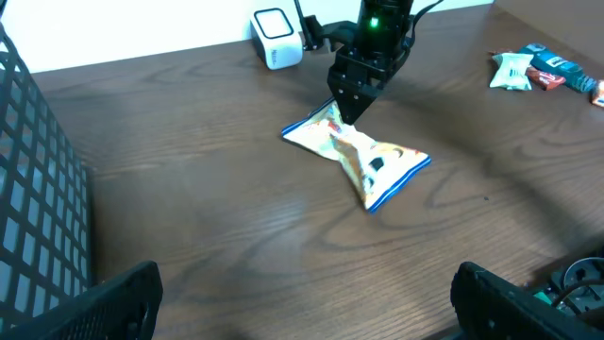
(1) Am I, at my fingertips, closer than 80 centimeters to the yellow snack bag at pixel (380, 164)?
Solution: yes
